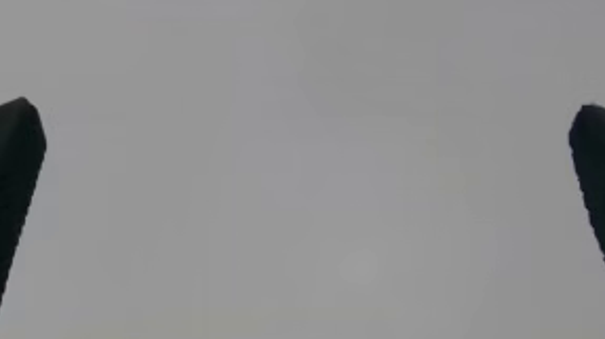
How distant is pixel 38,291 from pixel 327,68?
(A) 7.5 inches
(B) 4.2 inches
A
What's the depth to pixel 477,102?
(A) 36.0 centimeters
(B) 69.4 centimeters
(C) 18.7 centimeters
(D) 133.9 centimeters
A
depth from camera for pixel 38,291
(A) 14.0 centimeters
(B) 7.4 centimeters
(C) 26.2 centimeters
C
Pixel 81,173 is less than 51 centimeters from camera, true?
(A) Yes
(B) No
A
